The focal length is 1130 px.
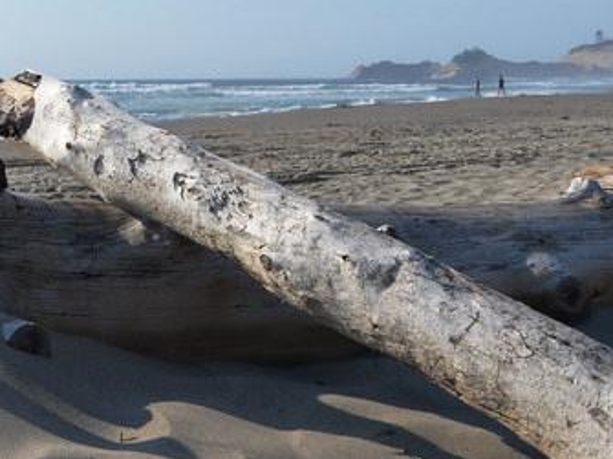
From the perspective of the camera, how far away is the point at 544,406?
254cm

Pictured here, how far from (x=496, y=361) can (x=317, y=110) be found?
21484 millimetres

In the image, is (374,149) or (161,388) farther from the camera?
(374,149)

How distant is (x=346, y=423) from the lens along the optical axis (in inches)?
121

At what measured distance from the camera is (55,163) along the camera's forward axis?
13.2ft

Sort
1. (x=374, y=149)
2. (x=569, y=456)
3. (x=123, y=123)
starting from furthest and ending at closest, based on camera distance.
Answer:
(x=374, y=149)
(x=123, y=123)
(x=569, y=456)

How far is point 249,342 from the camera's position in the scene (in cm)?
356

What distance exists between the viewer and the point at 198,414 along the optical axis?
2.93 metres

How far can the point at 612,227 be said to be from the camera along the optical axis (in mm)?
4367

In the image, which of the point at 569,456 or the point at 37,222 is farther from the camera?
the point at 37,222

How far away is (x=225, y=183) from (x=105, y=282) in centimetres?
51

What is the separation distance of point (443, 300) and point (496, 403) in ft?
0.92

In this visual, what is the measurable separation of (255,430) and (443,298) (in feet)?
1.93

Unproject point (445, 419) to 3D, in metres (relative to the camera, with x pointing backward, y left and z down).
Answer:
(-3.13, -0.39, 0.53)

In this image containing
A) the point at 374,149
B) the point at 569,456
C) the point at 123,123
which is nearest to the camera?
the point at 569,456

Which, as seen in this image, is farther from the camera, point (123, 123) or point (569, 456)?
point (123, 123)

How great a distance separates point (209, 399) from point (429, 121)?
53.1 ft

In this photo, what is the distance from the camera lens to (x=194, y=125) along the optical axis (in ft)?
62.2

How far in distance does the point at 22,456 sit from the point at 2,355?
0.62 metres

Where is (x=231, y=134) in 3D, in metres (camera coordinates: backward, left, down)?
(-16.22, 1.08, -1.36)

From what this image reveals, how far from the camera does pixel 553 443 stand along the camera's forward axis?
8.34 ft

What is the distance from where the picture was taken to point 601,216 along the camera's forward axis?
4.41 m

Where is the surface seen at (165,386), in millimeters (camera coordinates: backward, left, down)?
(-3173, 399, 446)
